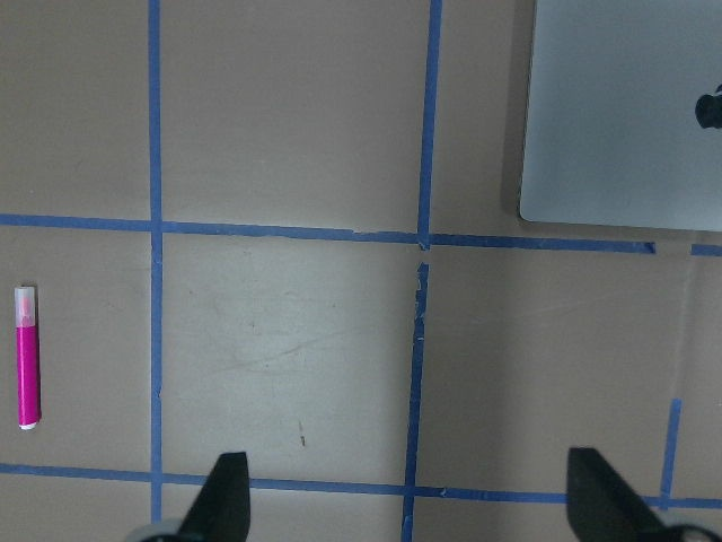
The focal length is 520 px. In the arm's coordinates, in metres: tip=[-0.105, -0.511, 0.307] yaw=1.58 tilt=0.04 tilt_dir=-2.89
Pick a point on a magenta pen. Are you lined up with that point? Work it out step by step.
Magenta pen: pixel (26, 326)
Where the gripper would land: (383, 308)
Offset right in the picture ≈ -0.326 m
Offset up in the picture ≈ -0.009 m
Picture right, in the arm's axes = (cos(yaw), sin(yaw)) = (cos(1.58), sin(1.58)) = (-0.009, 1.000)
Picture up, in the arm's axes = (-sin(yaw), cos(yaw)) = (-1.000, -0.009)
Move = offset right * picture right + offset up * picture up = -0.326 * (-0.009, 1.000) + (-0.009) * (-1.000, -0.009) = (0.012, -0.326) m
Goal = tip + move = (-0.105, -0.511) + (0.012, -0.326) = (-0.093, -0.837) m
Length of the move = sqrt(0.012^2 + (-0.326)^2) = 0.326 m
Lined up (within 0.02 m)? 0.326 >= 0.02, so no
